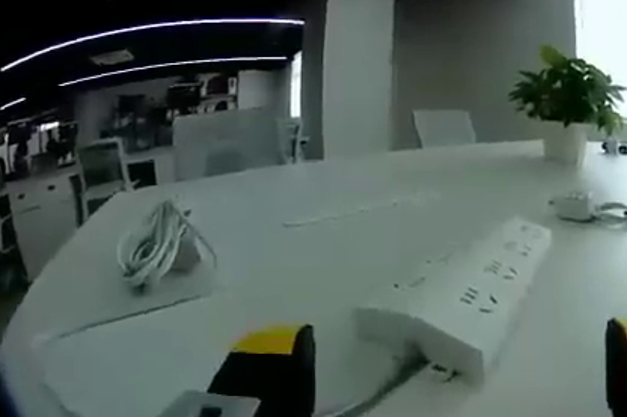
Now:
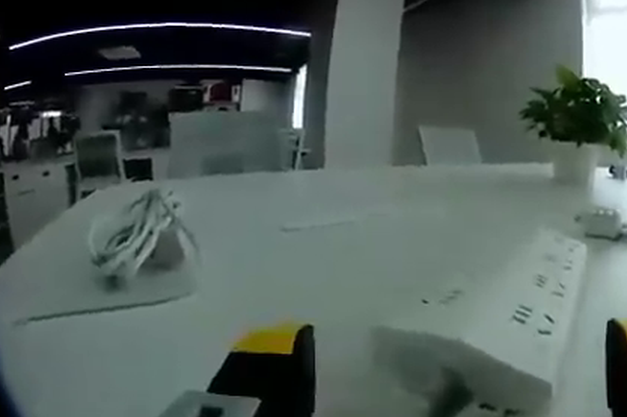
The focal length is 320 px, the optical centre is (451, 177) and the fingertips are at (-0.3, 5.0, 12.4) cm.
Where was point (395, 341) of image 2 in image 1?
[370, 319]
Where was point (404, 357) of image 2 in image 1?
[376, 331]
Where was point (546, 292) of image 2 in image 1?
[499, 277]
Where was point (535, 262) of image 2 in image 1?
[495, 250]
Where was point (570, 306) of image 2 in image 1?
[522, 288]
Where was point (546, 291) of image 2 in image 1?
[499, 275]
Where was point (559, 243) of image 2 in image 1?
[524, 229]
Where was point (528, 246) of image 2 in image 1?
[496, 232]
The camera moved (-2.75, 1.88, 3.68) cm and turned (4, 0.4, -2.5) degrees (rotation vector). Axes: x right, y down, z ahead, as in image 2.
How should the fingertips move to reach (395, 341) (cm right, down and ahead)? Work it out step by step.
In image 1: (370, 319)
Lens distortion: too large to triangulate
Depth ≈ 13.4 cm
Right of the camera ≈ -2.6 cm
Down from the camera ≈ 7.7 cm
Offset = (right, down, depth) − fingertips = (-2.6, 7.7, 13.4) − (-0.3, 5.0, 12.4) = (-2.3, 2.7, 1.0) cm
If I closed now, would that point be between the fingertips? no
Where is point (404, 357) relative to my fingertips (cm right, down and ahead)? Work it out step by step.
In image 1: (376, 331)
Lens distortion: too large to triangulate
Depth ≈ 13.2 cm
Right of the camera ≈ -2.2 cm
Down from the camera ≈ 8.4 cm
Offset = (right, down, depth) − fingertips = (-2.2, 8.4, 13.2) − (-0.3, 5.0, 12.4) = (-1.9, 3.4, 0.8) cm
If I closed now, would that point be between the fingertips? no
